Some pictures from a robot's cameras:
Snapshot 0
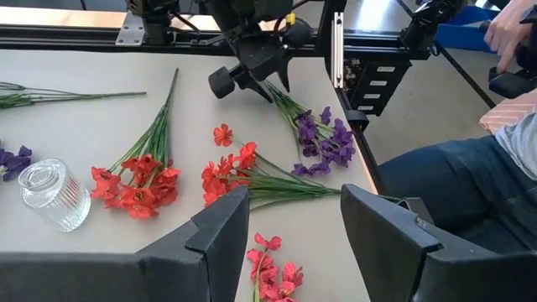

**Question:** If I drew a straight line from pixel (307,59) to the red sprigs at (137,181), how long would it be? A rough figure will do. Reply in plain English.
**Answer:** In the real scene, pixel (307,59) and the red sprigs at (137,181) are separated by 454 mm, point to point.

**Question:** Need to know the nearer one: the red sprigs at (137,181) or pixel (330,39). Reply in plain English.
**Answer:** Of the red sprigs at (137,181) and pixel (330,39), nearest the camera position is the red sprigs at (137,181).

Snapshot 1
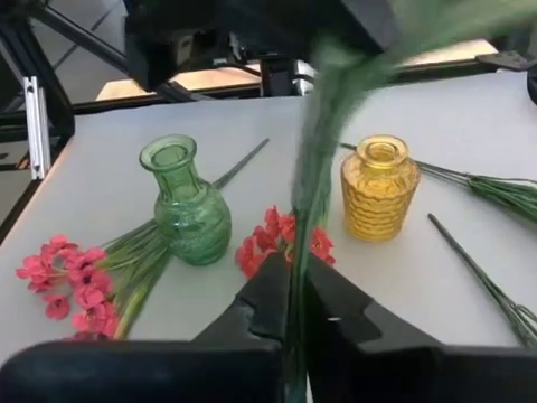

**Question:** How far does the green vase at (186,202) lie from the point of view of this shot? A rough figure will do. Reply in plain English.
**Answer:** The distance between the lens and the green vase at (186,202) is 332 mm.

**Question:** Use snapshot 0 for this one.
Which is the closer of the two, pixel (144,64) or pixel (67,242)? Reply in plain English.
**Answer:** Pixel (144,64) and pixel (67,242) differ in depth, and the closer of them is pixel (67,242).

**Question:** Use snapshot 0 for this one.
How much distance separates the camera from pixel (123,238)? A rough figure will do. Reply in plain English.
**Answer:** The distance between the lens and pixel (123,238) is 335 mm.

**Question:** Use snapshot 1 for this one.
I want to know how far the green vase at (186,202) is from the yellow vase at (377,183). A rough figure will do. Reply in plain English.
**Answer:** distance from the green vase at (186,202) to the yellow vase at (377,183) is roughly 176 mm

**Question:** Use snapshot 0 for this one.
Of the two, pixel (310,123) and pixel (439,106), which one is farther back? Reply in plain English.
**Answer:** Of pixel (310,123) and pixel (439,106), the one with the larger depth is pixel (439,106).

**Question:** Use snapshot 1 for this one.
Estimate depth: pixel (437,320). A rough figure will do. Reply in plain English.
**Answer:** Seen from the camera, pixel (437,320) lies at a depth of 316 mm.

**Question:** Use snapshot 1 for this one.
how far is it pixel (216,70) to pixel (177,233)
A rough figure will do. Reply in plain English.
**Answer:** The Euclidean distance from pixel (216,70) to pixel (177,233) measures 461 mm.

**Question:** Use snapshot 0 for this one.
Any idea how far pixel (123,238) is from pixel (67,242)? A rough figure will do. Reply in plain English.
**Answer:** The distance separating pixel (123,238) and pixel (67,242) is roughly 63 mm.

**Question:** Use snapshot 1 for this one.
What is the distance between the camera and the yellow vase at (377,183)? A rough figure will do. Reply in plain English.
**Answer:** From where the picture was taken, the yellow vase at (377,183) is about 334 mm away.

